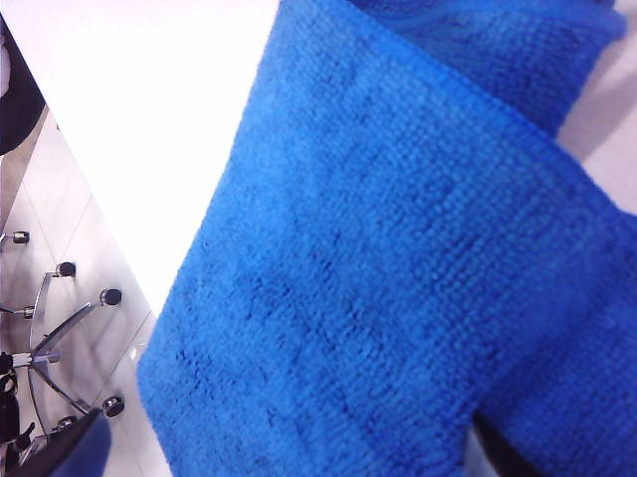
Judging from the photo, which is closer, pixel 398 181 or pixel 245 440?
pixel 398 181

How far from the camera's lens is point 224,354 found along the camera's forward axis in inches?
5.72

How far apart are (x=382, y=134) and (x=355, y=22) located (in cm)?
3.0

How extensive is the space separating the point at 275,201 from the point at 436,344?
6.2 centimetres

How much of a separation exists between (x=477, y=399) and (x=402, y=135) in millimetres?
61

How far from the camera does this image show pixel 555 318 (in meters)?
0.09

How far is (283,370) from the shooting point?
0.13 metres

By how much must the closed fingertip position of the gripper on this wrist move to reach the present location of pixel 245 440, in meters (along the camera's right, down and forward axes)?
(-0.015, 0.026, 0.044)

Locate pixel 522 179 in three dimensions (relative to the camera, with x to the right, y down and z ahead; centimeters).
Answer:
(4.0, -1.2, 9.3)

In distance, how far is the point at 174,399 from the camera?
0.535ft

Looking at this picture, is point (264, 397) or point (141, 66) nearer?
point (264, 397)

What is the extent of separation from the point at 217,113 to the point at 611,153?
0.496 feet

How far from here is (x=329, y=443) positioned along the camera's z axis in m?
0.12

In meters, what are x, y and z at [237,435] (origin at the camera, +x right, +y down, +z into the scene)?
(-0.027, 0.062, 0.142)

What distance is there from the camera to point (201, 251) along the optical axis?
0.524ft

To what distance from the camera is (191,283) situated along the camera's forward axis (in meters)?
0.16

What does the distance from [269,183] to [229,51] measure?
0.09m

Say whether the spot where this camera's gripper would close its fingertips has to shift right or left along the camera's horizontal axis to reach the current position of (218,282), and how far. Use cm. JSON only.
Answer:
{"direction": "left", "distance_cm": 2.6}

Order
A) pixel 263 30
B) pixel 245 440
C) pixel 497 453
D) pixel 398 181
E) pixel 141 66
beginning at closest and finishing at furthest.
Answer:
pixel 497 453, pixel 398 181, pixel 245 440, pixel 263 30, pixel 141 66

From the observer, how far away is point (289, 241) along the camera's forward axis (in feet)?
0.42

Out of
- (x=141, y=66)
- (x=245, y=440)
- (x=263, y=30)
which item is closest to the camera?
(x=245, y=440)

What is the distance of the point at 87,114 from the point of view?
0.906 feet

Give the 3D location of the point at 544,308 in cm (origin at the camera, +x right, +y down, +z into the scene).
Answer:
(4.5, 1.5, 9.4)

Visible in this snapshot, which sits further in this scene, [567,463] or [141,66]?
[141,66]

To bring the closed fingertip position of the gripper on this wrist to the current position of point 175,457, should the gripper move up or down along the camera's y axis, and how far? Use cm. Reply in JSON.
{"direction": "down", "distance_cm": 4.1}

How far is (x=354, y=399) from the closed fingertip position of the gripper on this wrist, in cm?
2.4
